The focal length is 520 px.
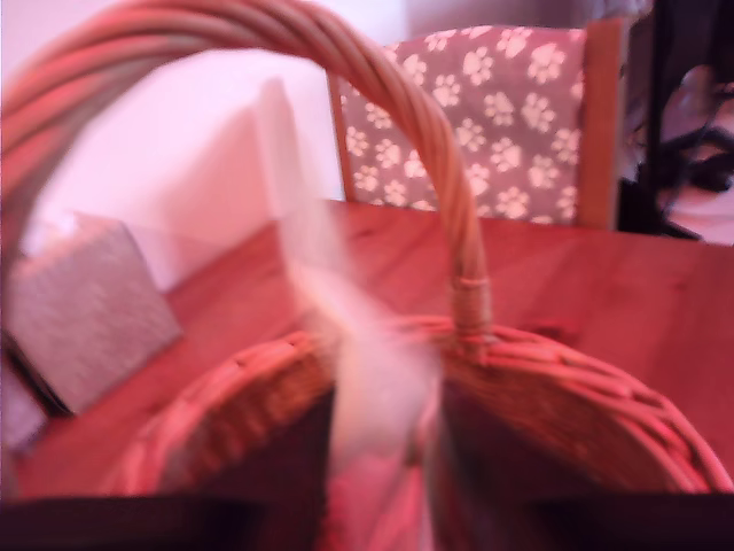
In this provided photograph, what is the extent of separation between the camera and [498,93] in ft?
1.602

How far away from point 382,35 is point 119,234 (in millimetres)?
508

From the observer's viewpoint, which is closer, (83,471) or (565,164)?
(83,471)

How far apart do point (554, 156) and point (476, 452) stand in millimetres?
438

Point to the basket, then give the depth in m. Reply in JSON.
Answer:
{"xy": [574, 378], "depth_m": 0.183}

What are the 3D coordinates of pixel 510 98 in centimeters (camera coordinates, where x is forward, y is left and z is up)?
(48.3, -12.6, 17.0)

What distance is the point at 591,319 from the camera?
0.379 m

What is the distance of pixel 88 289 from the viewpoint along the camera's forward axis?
417mm

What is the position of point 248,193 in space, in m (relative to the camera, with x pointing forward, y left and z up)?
(0.639, 0.156, 0.109)

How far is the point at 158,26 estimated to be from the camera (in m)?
0.104

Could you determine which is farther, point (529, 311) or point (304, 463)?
point (529, 311)

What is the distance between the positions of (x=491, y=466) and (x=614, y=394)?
0.333 ft

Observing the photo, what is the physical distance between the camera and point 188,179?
22.54 inches

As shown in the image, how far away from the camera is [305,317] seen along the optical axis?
1.534 feet

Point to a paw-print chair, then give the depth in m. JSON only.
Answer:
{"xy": [505, 116], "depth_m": 0.494}

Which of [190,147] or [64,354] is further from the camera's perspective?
[190,147]

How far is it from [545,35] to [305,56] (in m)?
0.384

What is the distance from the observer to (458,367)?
0.709 ft

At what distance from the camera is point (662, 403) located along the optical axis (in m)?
0.160
